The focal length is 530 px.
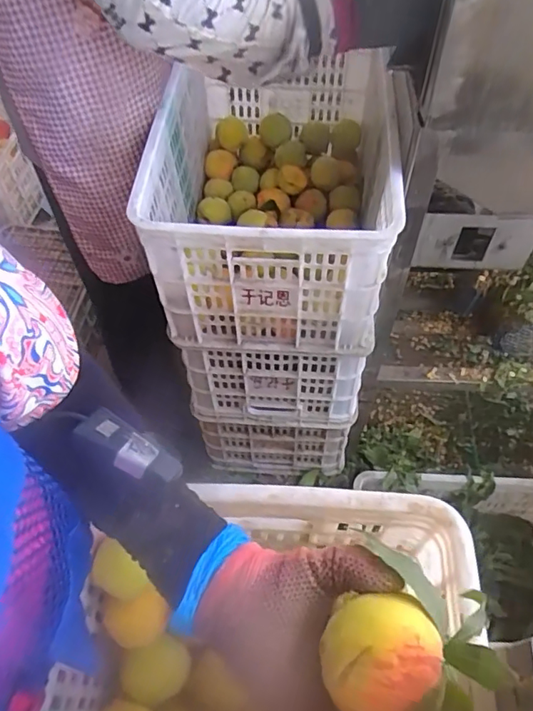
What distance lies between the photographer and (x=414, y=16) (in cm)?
59.0

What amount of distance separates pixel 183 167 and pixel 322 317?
0.35 m

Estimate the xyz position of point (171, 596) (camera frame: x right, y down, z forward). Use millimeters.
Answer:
(-61, 155, 344)

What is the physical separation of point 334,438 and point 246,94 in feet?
2.40

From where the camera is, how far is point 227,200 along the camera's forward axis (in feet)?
3.26

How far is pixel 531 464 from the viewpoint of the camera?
143.4 centimetres

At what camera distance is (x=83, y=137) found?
0.78 m

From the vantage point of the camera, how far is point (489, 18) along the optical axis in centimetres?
54.8

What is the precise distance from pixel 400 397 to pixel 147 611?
1243 mm

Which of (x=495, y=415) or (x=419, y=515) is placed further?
(x=495, y=415)

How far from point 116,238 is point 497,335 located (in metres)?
0.79

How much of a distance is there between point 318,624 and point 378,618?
0.04 meters

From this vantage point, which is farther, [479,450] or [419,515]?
[479,450]

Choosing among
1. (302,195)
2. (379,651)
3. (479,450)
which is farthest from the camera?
(479,450)

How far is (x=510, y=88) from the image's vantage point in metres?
0.63

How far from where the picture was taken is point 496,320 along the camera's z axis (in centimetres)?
109.9

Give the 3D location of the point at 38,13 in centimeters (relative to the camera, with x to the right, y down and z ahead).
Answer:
(-28.6, -42.9, 67.0)

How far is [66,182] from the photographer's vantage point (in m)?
0.83

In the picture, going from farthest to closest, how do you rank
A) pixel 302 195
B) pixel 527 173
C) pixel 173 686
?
1. pixel 302 195
2. pixel 527 173
3. pixel 173 686

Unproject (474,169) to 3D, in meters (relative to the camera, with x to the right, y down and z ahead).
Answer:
(0.293, -0.262, 0.728)

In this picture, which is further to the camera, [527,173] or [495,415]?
[495,415]

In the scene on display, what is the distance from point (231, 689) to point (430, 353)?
1.34 m

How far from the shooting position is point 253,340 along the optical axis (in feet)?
2.83
